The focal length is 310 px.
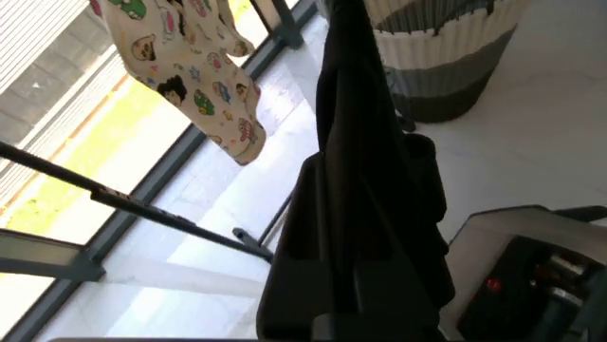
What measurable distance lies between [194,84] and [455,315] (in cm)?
77.6

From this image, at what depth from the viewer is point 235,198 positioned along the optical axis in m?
1.401

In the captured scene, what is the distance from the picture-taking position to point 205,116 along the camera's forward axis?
563mm

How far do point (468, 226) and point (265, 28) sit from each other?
4.598 ft

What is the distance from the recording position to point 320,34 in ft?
5.276

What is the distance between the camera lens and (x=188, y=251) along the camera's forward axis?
1.375 meters

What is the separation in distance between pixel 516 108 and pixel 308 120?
2.663ft

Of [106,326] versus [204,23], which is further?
[106,326]

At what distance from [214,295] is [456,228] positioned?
0.948m

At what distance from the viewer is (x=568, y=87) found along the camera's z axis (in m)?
1.086

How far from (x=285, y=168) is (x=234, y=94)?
2.286 ft

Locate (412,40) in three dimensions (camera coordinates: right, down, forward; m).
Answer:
(0.307, -0.362, 0.846)

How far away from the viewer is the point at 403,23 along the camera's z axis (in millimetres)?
1097

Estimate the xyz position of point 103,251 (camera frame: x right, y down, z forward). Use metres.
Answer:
(-0.967, 0.390, 1.511)

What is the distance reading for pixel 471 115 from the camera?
117.1 cm

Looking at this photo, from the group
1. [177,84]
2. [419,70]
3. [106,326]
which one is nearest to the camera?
[177,84]

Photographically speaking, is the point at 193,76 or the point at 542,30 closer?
the point at 193,76

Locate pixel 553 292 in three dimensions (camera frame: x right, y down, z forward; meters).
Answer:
(0.627, 0.298, 0.760)

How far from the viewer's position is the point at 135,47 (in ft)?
1.527

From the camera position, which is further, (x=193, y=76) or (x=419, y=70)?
(x=419, y=70)

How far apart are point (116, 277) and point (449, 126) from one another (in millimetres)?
1619

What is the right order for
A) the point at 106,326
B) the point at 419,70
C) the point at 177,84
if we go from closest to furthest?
the point at 177,84 < the point at 419,70 < the point at 106,326

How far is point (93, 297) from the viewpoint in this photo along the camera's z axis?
145.9 cm
